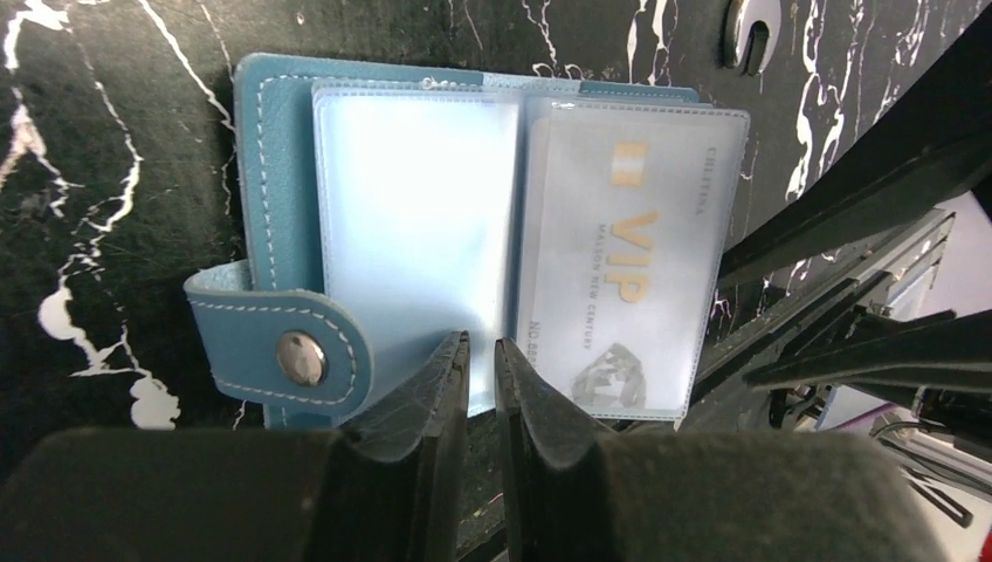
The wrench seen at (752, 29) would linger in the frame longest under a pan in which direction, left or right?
right
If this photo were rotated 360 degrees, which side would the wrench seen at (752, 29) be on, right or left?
right
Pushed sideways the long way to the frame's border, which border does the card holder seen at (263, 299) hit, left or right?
right
